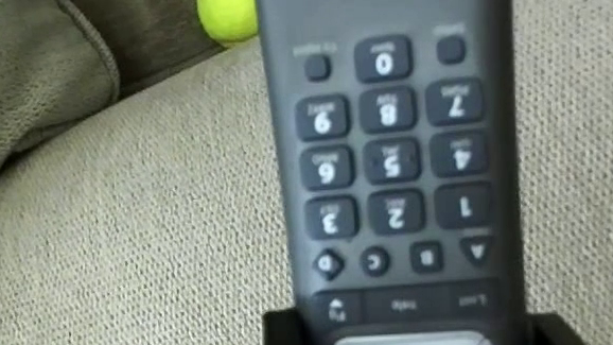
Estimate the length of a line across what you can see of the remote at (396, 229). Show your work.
True size ≈ 4.4 cm
Edge pixels: (288, 235), (520, 224)
Apparent size = √((520 − 288)² + (235 − 224)²) = 232 px
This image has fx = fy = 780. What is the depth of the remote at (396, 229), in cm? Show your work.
Distance = focal length × true size ÷ apparent size = 780 × 4.4 ÷ 232 = 14.8 cm
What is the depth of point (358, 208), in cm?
14.9
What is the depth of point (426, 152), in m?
0.145
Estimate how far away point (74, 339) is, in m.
0.372
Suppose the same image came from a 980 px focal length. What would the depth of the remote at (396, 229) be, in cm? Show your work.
Distance = focal length × true size ÷ apparent size = 980 × 4.4 ÷ 232 = 18.6 cm
